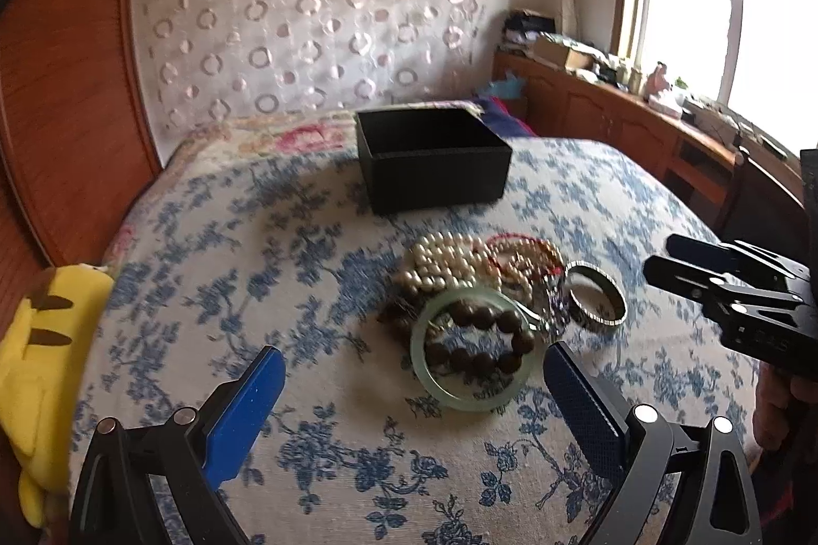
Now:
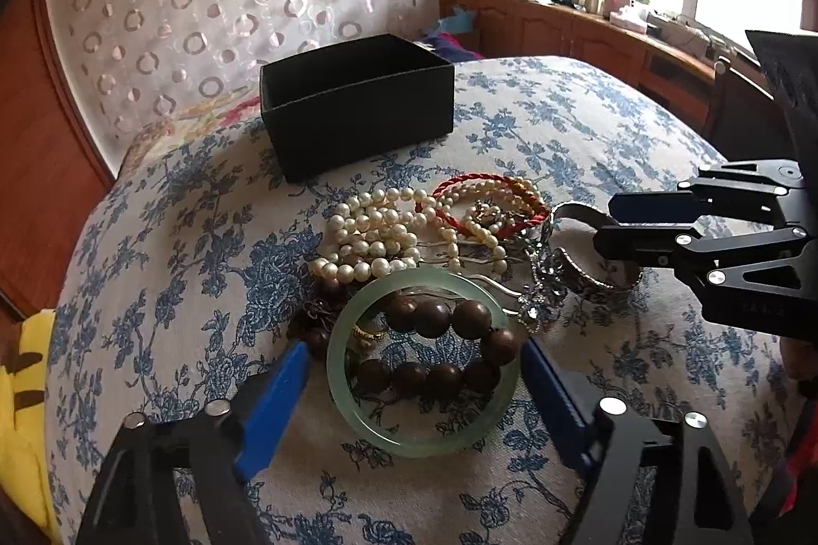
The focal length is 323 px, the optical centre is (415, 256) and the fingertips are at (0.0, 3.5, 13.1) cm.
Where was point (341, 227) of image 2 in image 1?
[421, 254]
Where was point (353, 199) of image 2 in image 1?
[431, 237]
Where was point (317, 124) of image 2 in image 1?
[408, 176]
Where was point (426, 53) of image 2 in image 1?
[493, 135]
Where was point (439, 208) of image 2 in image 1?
[489, 254]
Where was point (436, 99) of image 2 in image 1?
[495, 173]
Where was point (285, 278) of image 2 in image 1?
[371, 282]
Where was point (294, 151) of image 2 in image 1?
[385, 192]
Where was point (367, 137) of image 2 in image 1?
[439, 192]
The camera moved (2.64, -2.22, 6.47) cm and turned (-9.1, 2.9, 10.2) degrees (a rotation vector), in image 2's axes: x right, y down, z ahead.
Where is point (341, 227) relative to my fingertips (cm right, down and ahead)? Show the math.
In image 1: (421, 254)
Lens distortion: small
Corrected for the turn = (421, 254) rotated by (9.1, -2.9, -10.2) degrees = (400, 203)
Shift in x = 400 - 341 = 59 px
Pixels from centre = 400 - 415 = -15 px
Depth = (focal length * move right - pixels from centre * move ahead) / shift = (323 * 2.64 - (-15) * 6.47) / 59 = (852.72 - (-97.05)) / 59 = 949.77 / 59 = 16.1 cm
Right of the camera = (x - centre x) * depth / focal length = (341 - 415) * 16.1 / 323 = -3.7 cm
Down from the camera = (y - centre y) * depth / focal length = (227 - 256) * 16.1 / 323 = -1.4 cm
Offset = (right, down, depth) - fingertips = (-3.7, -1.4, 16.1) - (0.0, 3.5, 13.1) = (-3.7, -4.9, 3.0) cm
Between the fingers? no
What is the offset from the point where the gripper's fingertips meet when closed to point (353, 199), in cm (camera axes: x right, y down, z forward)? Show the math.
In image 1: (431, 237)
Lens distortion: small
Corrected for the turn = (431, 237) rotated by (9.1, -2.9, -10.2) degrees = (407, 184)
Shift in x = 407 - 353 = 54 px
Pixels from centre = 407 - 415 = -8 px
Depth = (focal length * move right - pixels from centre * move ahead) / shift = (323 * 2.64 - (-8) * 6.47) / 54 = (852.72 - (-51.76)) / 54 = 904.48 / 54 = 16.7 cm
Right of the camera = (x - centre x) * depth / focal length = (353 - 415) * 16.7 / 323 = -3.2 cm
Down from the camera = (y - centre y) * depth / focal length = (199 - 256) * 16.7 / 323 = -2.9 cm
Offset = (right, down, depth) - fingertips = (-3.2, -2.9, 16.7) - (0.0, 3.5, 13.1) = (-3.2, -6.4, 3.6) cm
Between the fingers? no
